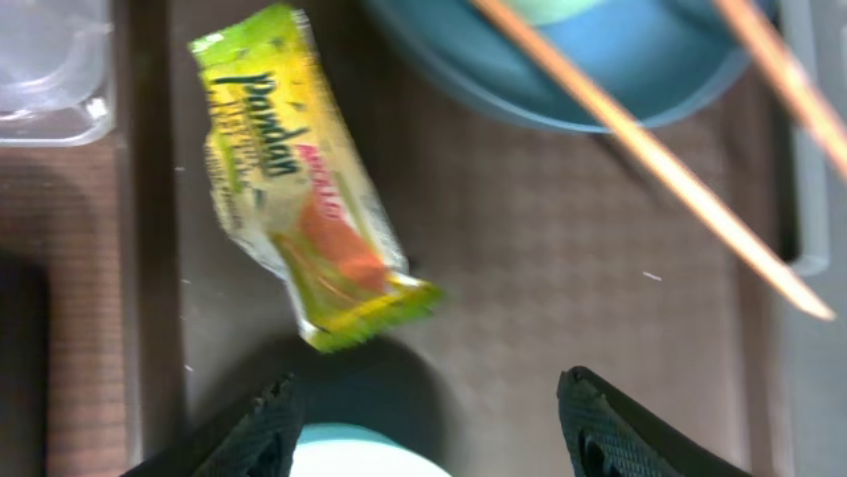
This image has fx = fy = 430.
- Side offset from my fingertips to the snack wrapper? Round it. Say it as you would aloud.
- left by five centimetres
- how far forward must the claw go to be level with the snack wrapper
Round it. Say it as you would aloud.
- nine centimetres
